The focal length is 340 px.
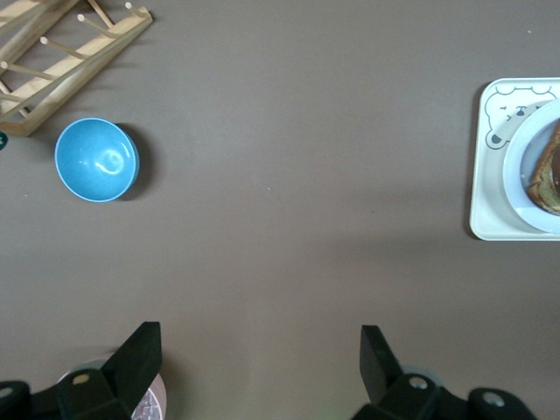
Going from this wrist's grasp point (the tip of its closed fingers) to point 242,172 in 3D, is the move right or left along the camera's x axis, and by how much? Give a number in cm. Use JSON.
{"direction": "left", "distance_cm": 5.9}

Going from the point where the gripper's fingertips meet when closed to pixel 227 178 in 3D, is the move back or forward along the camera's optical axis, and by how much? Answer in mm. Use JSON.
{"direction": "forward", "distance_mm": 428}

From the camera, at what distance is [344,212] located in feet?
1.95

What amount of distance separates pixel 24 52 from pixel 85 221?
299 mm

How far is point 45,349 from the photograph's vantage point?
65.9 centimetres

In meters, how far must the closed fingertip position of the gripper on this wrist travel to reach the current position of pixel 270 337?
0.50

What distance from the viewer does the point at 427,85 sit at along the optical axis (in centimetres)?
55.5

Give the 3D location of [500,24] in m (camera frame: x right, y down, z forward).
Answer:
(0.346, -0.303, 0.536)

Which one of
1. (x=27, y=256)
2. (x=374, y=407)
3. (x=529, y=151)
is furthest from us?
(x=27, y=256)

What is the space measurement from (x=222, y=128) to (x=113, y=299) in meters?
0.38

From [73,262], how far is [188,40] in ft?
1.48

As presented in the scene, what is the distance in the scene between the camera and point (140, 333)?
0.14 m

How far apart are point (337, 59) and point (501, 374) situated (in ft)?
2.11

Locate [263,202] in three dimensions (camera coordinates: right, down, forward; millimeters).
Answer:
(-33, -20, 596)

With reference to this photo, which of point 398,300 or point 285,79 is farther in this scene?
point 398,300

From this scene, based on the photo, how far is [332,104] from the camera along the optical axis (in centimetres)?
56.6

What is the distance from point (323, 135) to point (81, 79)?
1.366ft

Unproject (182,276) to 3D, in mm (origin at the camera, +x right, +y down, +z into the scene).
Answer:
(-185, 116, 625)

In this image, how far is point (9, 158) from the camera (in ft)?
1.98

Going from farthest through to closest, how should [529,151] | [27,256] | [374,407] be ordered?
[27,256], [529,151], [374,407]

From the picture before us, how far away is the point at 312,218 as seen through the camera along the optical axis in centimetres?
59.7

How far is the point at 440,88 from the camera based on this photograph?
55.6 centimetres

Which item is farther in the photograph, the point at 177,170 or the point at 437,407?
the point at 177,170

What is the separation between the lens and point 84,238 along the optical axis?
62.1 cm

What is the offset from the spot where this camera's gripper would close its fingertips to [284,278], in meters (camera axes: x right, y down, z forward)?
(0.014, 0.055, 0.452)

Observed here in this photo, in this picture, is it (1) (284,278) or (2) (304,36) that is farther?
(1) (284,278)

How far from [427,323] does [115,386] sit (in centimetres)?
61.5
